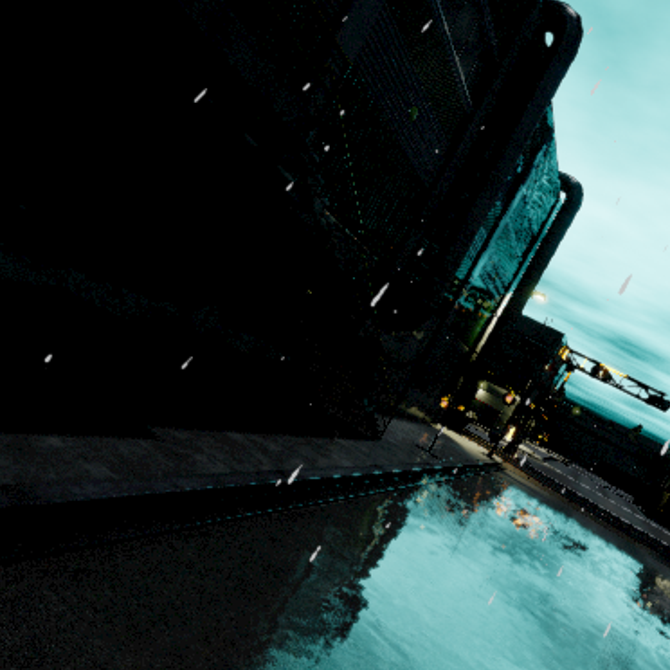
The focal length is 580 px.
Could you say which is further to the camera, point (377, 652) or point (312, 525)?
point (312, 525)

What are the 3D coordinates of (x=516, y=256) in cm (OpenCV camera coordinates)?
(1012, -426, 3219)

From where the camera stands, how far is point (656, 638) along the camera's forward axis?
13.0 metres

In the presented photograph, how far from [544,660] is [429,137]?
14.3 m

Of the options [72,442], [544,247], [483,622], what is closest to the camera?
[72,442]

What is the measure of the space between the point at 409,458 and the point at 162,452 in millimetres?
11329

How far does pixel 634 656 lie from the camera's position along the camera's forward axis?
1077cm

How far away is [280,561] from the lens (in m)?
7.11

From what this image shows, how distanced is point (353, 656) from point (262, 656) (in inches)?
48.2

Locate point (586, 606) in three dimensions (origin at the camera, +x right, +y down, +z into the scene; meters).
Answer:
(5.73, 6.19, 12.59)

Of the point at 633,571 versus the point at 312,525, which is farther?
the point at 633,571

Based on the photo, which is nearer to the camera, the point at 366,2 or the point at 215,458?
the point at 215,458

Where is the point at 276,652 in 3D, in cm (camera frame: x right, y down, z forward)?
(-54, 299, 523)

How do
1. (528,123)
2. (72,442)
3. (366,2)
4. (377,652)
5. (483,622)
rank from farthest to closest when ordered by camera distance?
(528,123) → (366,2) → (483,622) → (72,442) → (377,652)

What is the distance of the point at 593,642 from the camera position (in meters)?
10.3

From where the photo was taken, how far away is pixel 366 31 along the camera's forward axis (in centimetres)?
1283

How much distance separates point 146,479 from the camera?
6727mm

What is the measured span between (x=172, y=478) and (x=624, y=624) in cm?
1148

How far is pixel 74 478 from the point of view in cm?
597

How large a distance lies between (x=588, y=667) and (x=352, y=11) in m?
12.9

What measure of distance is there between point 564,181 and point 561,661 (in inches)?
1151

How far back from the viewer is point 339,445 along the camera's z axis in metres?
14.3

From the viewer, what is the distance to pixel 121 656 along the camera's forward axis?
4.24 metres
